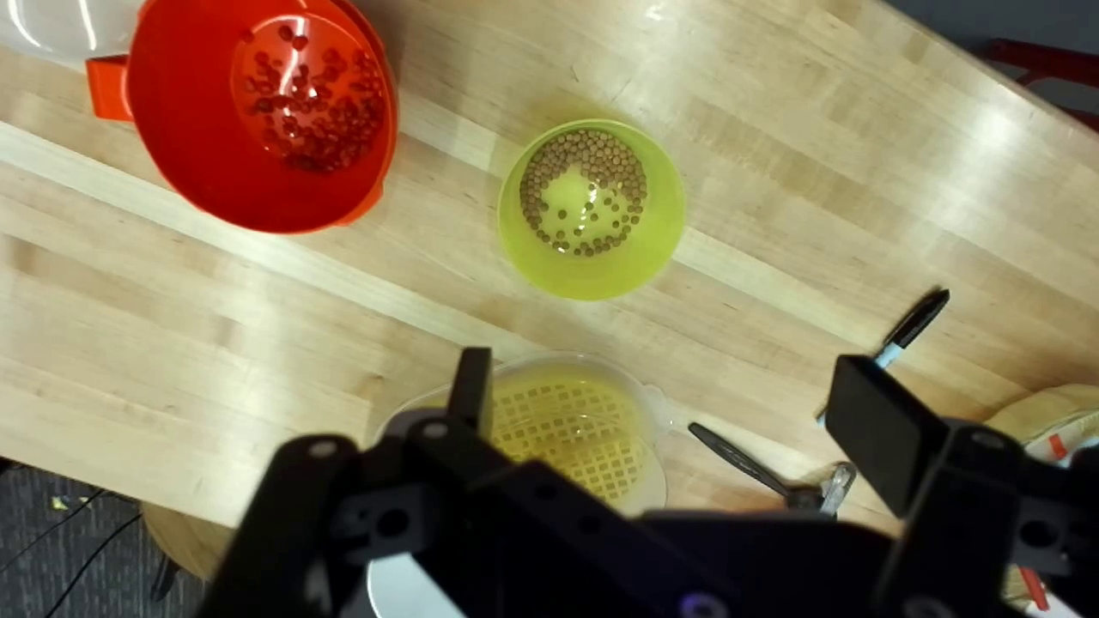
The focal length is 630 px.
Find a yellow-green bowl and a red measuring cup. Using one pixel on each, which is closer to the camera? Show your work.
Yellow-green bowl: at (581, 277), depth ≈ 44.1 cm
Red measuring cup: at (250, 84), depth ≈ 39.6 cm
Comparison: 39.6 < 44.1
Answer: red measuring cup
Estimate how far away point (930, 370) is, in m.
0.513
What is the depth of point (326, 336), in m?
0.480
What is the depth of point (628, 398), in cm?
49.8
